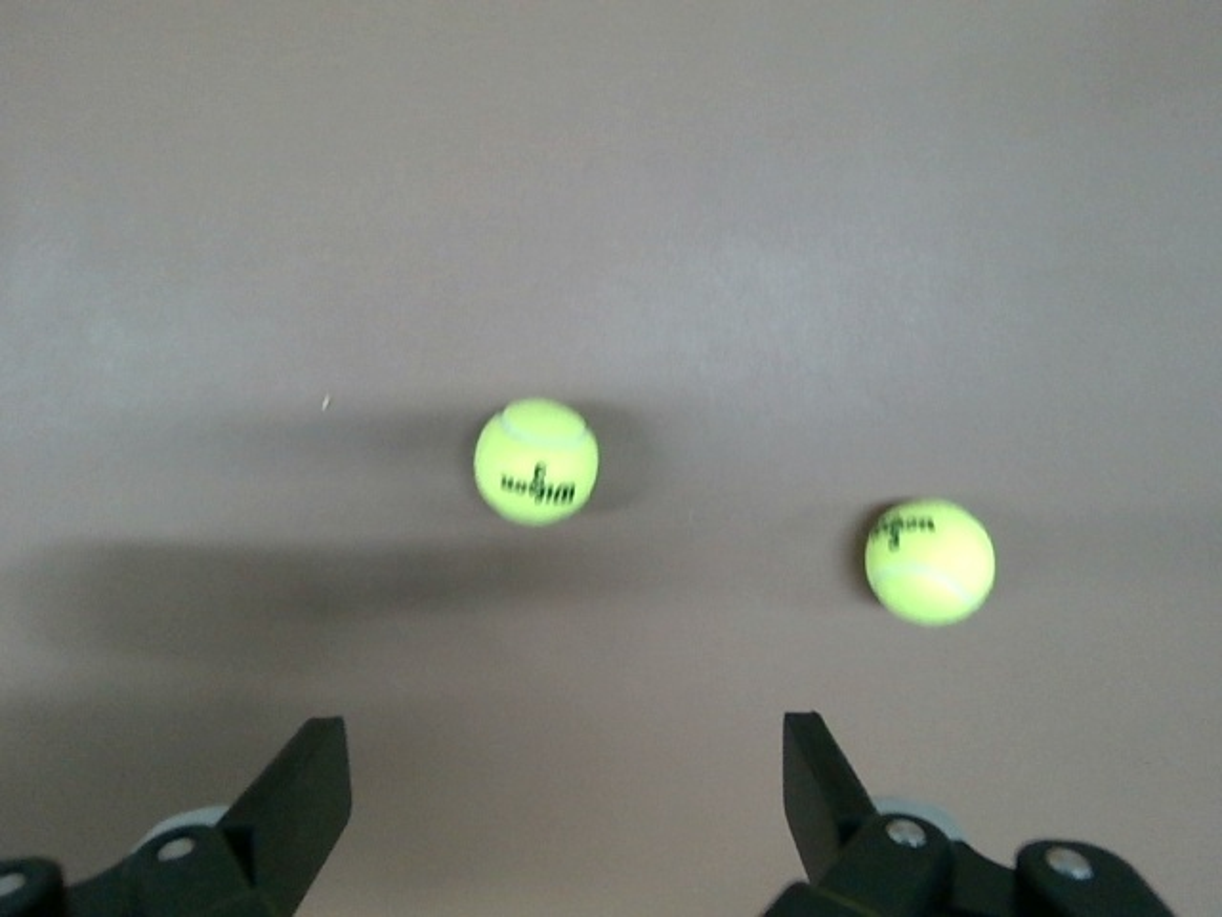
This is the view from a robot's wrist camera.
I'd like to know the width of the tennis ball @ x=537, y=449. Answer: 7 cm
